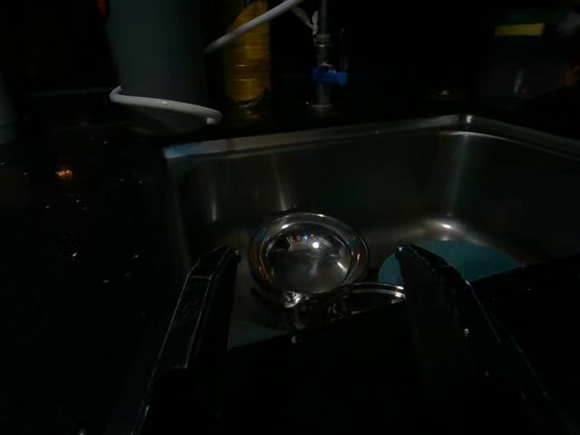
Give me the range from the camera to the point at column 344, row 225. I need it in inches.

22 inches

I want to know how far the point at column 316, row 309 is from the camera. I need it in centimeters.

44 centimeters

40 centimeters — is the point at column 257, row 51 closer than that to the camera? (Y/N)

N

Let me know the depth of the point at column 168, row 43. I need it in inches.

17 inches

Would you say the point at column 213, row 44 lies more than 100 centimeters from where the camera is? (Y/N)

N

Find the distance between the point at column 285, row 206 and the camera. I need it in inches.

22 inches

